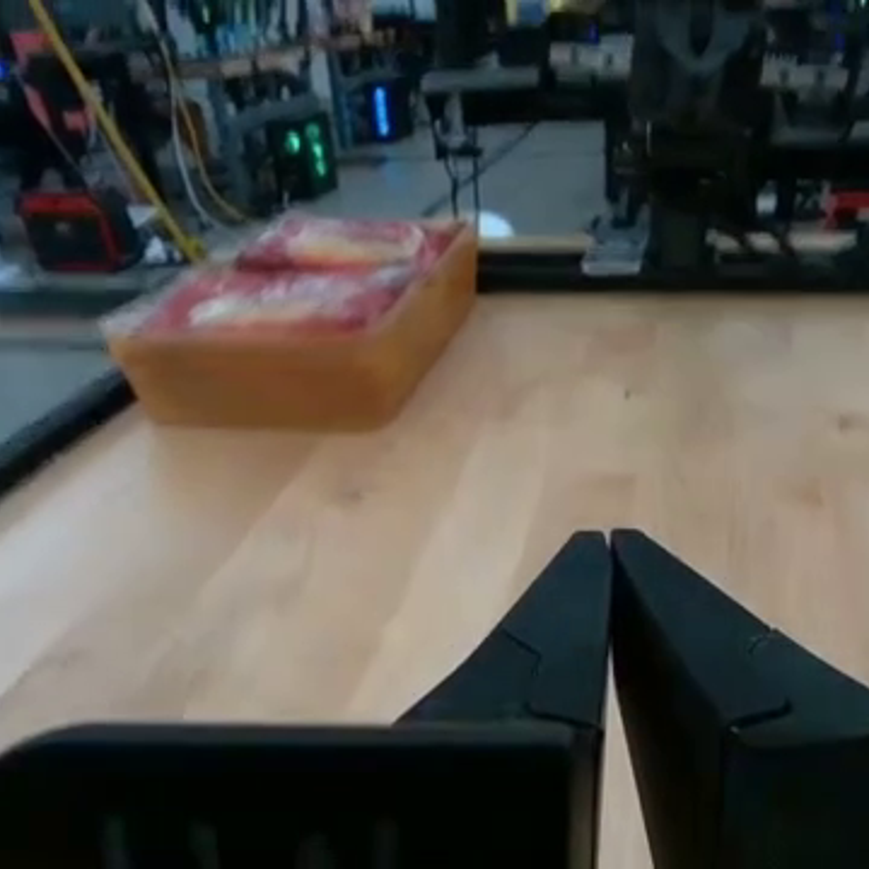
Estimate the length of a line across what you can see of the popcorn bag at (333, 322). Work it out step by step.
Physical size ≈ 23.3 cm
Endpoints: (110, 317), (459, 326)
Size in the image = √((459 − 110)² + (326 − 317)²) = 349 px
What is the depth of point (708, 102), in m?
0.424
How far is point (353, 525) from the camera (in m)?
0.396
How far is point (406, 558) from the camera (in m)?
0.369
